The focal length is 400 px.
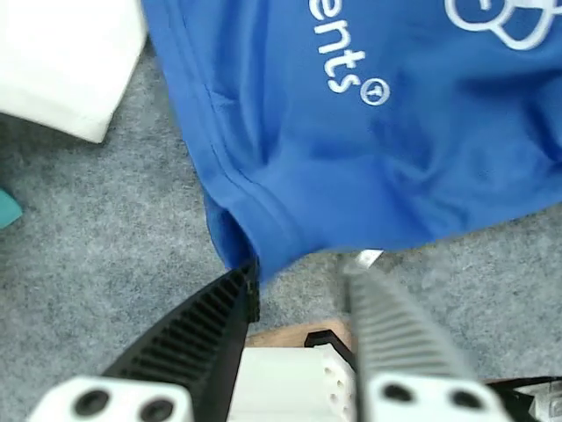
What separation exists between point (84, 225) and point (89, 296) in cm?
4.0

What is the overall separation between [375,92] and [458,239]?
0.089 m

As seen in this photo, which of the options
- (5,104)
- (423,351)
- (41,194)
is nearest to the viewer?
(423,351)

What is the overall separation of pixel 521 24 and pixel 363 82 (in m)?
0.070

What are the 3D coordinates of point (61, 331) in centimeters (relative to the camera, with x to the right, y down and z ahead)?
(-12.2, 6.7, 22.2)

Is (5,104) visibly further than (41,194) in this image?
No

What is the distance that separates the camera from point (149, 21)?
0.173 meters

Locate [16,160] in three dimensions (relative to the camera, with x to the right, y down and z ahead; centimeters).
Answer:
(-13.2, -2.5, 19.9)

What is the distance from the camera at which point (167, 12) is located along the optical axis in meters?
0.171

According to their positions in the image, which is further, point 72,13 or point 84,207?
point 84,207

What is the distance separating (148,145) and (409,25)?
131 millimetres

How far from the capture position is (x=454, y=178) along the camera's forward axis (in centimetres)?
18.2

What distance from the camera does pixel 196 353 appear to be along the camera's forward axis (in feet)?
0.297

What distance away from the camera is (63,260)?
21.1cm

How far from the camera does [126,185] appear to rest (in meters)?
0.201

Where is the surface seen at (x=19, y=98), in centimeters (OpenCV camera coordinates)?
(-10.8, -4.7, 16.4)

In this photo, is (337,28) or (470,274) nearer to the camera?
(337,28)

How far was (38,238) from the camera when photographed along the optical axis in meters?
0.209

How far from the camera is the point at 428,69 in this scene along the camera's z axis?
0.567 feet

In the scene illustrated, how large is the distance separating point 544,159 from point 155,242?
19.2 centimetres

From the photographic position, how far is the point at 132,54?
18.0 cm

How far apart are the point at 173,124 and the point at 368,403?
0.521ft

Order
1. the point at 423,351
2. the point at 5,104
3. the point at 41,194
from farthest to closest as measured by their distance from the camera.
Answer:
the point at 41,194 → the point at 5,104 → the point at 423,351
